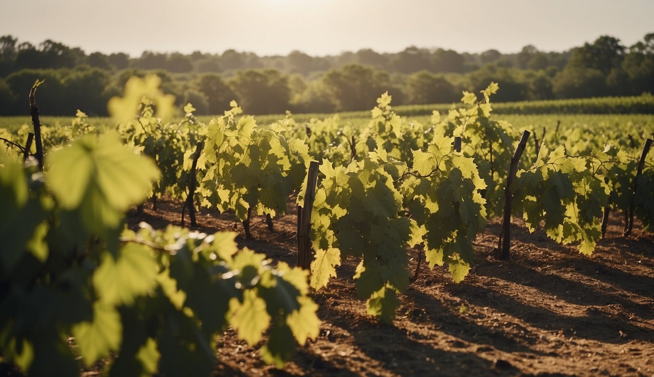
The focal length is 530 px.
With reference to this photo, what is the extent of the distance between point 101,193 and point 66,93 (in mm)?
66345

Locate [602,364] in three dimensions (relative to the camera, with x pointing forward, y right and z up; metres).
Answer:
(3.72, 1.93, -1.23)

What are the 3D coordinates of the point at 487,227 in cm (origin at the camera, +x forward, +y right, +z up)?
(885, 266, -65)

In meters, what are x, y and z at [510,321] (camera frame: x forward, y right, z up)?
(4.50, 1.55, -1.12)

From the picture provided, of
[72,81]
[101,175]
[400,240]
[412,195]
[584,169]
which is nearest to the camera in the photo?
[101,175]

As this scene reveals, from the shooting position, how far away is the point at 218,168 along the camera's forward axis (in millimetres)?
6406

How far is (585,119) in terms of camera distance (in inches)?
1388

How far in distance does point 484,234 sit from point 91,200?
7408 mm

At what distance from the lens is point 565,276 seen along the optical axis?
6.04 meters

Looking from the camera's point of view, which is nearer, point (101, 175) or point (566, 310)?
point (101, 175)

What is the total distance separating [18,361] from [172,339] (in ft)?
2.10

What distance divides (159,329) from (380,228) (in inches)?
82.3

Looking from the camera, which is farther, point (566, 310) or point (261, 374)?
point (566, 310)

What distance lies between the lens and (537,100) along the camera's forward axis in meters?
73.0

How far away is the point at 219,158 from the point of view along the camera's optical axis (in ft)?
20.9

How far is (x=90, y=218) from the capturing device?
1.75 m

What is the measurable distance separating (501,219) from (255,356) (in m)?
7.07

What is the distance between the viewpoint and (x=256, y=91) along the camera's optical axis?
2810 inches

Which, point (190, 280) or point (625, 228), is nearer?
point (190, 280)

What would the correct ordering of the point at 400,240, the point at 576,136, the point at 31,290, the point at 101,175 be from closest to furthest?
the point at 101,175 < the point at 31,290 < the point at 400,240 < the point at 576,136

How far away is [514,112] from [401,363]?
53.8m

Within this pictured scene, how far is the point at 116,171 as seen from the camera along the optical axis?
1768mm

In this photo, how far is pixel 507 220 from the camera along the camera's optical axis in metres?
6.37
